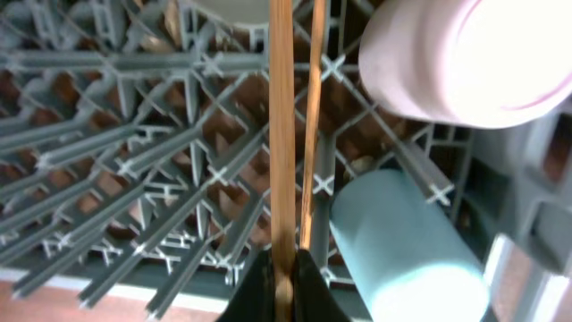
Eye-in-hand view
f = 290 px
measured depth of the surface at 450,21:
10 centimeters
sensor-to-surface at 369,42 distance:
16 centimeters
camera-to-surface at 341,126 distance:
21 centimeters
